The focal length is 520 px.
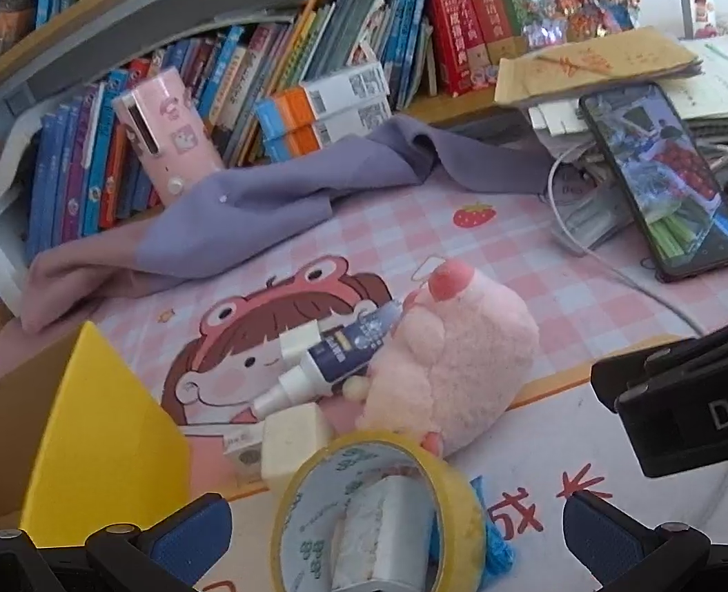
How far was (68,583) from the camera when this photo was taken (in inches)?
3.07

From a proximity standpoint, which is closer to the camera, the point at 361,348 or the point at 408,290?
the point at 361,348

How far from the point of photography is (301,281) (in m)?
0.45

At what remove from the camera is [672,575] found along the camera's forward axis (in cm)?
6.4

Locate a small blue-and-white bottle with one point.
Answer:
[329,359]

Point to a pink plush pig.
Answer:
(460, 366)

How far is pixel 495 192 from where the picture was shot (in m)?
0.46

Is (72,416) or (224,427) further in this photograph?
(224,427)

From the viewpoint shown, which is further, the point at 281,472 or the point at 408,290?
the point at 408,290

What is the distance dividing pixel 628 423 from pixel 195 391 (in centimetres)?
34.2

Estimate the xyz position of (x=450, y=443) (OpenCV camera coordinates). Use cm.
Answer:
(4.2, 7.1, 23.9)

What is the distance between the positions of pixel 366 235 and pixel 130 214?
14.65 inches

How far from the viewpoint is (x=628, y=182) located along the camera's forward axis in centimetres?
32.9

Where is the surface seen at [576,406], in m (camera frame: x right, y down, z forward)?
(0.116, 0.058, 0.259)

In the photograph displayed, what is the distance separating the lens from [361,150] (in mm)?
506

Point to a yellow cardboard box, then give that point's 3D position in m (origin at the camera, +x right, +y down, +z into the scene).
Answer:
(53, 441), at (-0.143, 0.060, 0.197)

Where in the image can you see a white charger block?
[381,552]

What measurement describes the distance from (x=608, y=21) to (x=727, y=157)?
303 millimetres

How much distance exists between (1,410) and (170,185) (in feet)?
1.09

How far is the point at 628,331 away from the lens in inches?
11.31

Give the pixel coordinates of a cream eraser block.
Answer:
[294, 441]

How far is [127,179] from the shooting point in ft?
2.03

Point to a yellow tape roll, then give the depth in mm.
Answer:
[453, 517], 171 mm
